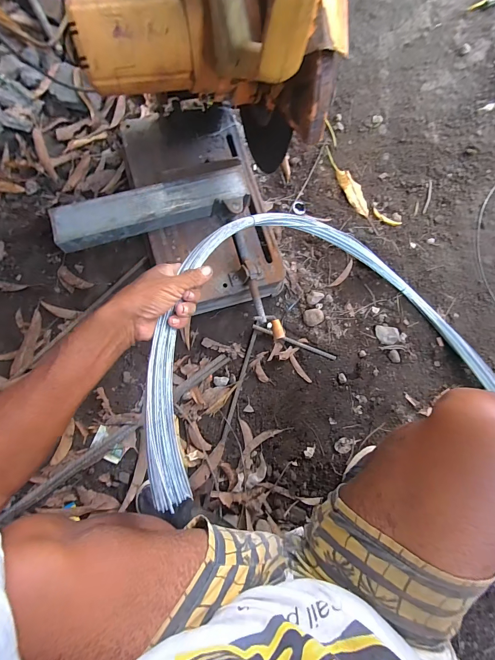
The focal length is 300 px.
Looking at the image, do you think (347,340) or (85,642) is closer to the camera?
(85,642)

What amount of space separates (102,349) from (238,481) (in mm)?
451

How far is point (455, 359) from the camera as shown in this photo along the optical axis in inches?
28.18

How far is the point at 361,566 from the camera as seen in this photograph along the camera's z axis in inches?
14.86

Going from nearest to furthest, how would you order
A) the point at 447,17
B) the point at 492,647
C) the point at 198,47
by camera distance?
1. the point at 198,47
2. the point at 492,647
3. the point at 447,17

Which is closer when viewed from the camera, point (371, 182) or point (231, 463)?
point (231, 463)

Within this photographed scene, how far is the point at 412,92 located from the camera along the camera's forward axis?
0.826 metres

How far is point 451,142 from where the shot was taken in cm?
81.1

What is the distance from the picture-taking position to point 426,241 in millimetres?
772

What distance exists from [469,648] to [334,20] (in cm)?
106.3

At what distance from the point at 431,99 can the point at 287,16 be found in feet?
2.794

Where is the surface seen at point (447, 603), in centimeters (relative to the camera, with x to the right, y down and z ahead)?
(22.0, 30.1, 32.6)

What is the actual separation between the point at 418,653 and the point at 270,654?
0.235 m

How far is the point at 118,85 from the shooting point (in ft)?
1.275

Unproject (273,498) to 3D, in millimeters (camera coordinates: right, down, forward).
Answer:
(56, 365, 640)

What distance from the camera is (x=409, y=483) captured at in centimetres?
34.8

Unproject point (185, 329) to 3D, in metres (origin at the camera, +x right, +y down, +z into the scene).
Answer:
(-0.143, 0.000, 0.685)

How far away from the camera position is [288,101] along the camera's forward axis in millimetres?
379

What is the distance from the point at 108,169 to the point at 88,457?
0.651m

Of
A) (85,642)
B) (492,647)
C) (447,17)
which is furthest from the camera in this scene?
(447,17)

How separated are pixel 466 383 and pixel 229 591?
0.655 metres

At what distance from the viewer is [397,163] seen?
80.3cm
